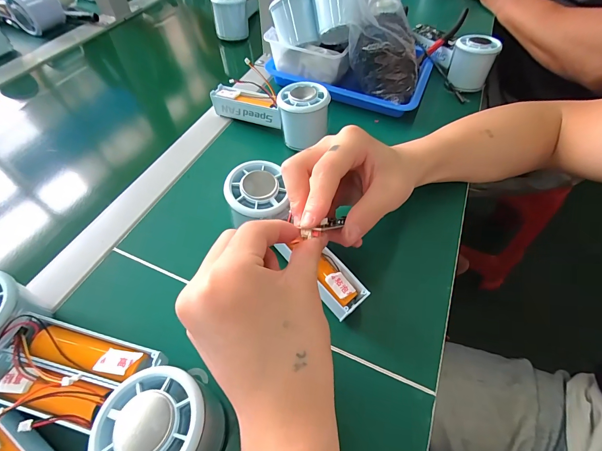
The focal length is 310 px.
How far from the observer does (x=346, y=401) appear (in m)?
0.223

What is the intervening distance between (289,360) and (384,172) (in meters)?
0.154

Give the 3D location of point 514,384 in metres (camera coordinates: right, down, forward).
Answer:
(0.257, 0.192, 0.369)

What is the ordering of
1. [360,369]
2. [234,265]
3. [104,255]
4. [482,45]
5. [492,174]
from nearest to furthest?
1. [234,265]
2. [360,369]
3. [104,255]
4. [492,174]
5. [482,45]

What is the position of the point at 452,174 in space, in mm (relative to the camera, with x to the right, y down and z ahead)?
(157, -53, 317)

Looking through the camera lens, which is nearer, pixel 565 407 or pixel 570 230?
pixel 565 407

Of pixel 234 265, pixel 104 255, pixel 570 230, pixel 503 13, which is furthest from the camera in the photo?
pixel 570 230

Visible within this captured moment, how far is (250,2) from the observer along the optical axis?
1.720ft

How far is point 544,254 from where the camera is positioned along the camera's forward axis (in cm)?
102.5

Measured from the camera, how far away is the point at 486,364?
1.292ft

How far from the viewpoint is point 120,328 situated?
246mm

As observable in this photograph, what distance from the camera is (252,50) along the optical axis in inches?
21.78

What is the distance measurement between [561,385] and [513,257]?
0.633 metres

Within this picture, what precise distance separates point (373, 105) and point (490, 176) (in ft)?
0.535

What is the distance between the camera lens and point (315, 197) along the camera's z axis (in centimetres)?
20.5

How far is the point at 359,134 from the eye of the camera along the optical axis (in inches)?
8.96

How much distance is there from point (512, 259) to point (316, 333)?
998 millimetres

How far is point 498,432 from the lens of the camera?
35.1 centimetres

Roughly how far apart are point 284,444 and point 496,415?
341mm

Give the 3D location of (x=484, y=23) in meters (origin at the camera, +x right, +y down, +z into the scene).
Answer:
(0.356, -0.392, 0.592)

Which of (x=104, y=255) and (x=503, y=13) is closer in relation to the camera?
(x=104, y=255)

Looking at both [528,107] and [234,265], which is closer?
[234,265]

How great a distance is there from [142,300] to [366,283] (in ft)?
0.637
